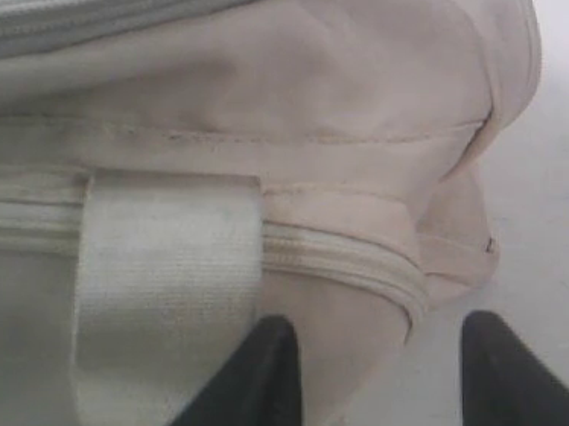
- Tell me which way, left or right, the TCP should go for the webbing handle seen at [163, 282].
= left
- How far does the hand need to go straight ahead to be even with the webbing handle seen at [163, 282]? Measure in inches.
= 2.1
